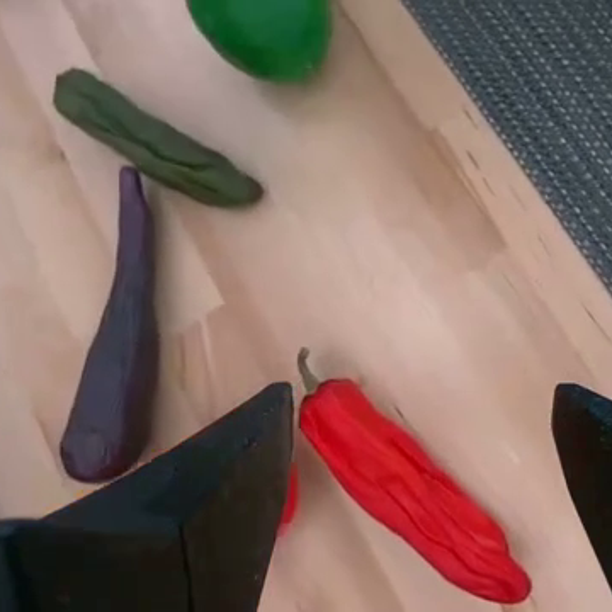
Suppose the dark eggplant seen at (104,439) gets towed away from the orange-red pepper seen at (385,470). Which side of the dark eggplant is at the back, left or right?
right
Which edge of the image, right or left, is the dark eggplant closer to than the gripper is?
left
